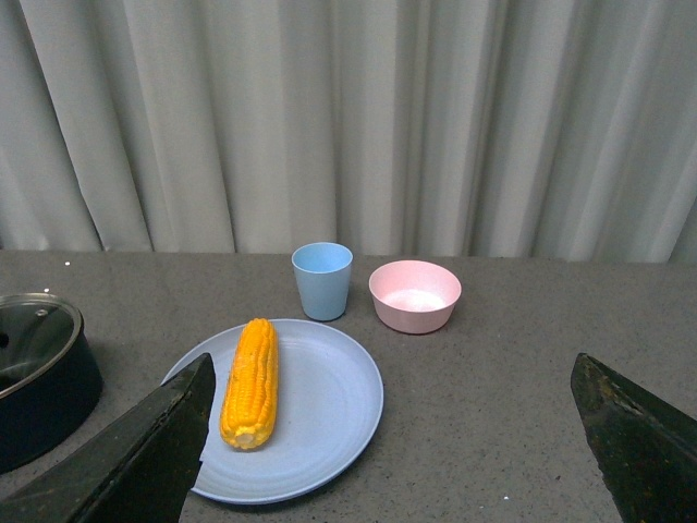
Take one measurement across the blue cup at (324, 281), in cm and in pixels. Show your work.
True span ≈ 6.6 cm
Opposite edges: (296, 281), (349, 281)
Apparent span = 349 - 296 = 53 px
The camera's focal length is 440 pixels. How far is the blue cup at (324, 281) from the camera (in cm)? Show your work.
Distance = focal length * true span / apparent span = 440 * 6.6 / 53 = 54.8 cm
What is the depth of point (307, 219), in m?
0.698
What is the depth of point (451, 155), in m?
0.659
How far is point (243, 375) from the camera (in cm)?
41.4
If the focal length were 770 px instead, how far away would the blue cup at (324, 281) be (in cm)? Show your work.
Distance = focal length * true span / apparent span = 770 * 6.6 / 53 = 95.9 cm
